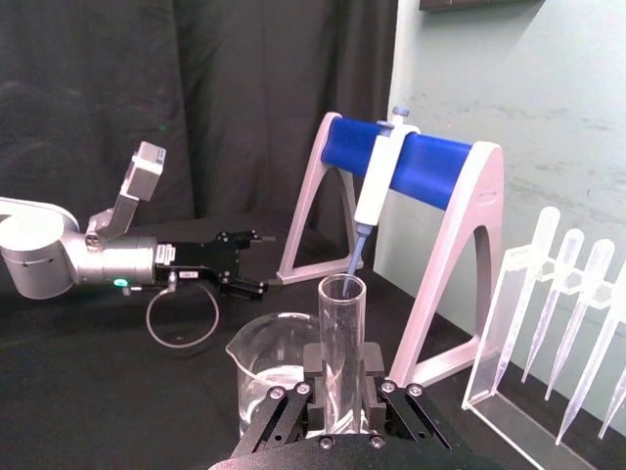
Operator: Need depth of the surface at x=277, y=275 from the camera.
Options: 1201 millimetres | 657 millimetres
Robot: 657 millimetres
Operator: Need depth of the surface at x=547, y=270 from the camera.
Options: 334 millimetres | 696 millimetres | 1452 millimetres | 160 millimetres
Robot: 334 millimetres
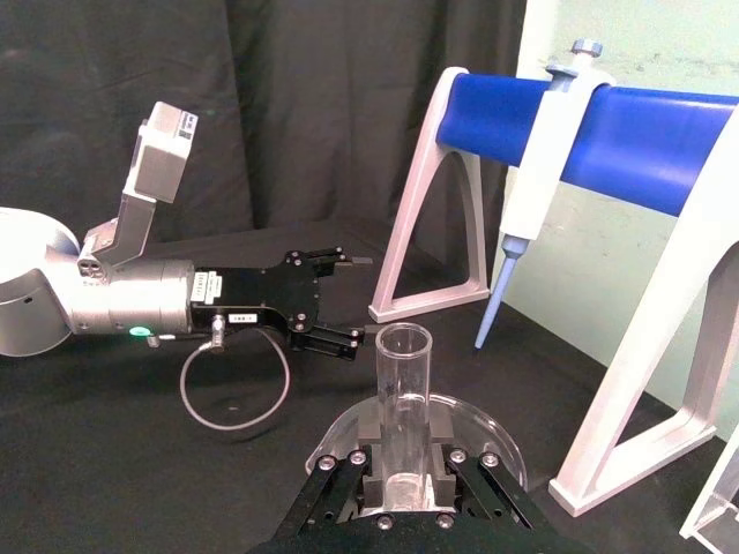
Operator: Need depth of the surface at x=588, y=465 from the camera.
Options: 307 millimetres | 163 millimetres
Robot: 307 millimetres
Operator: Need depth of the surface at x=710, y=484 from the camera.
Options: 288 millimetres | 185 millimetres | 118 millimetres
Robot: 288 millimetres
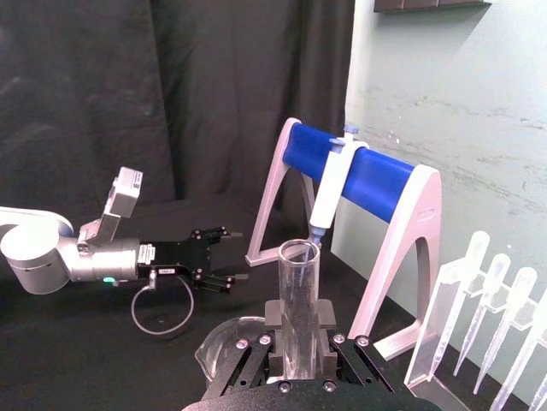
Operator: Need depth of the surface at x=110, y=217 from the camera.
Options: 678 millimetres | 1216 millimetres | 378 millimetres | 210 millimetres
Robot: 378 millimetres
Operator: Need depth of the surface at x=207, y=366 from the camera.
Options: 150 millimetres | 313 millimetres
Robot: 313 millimetres
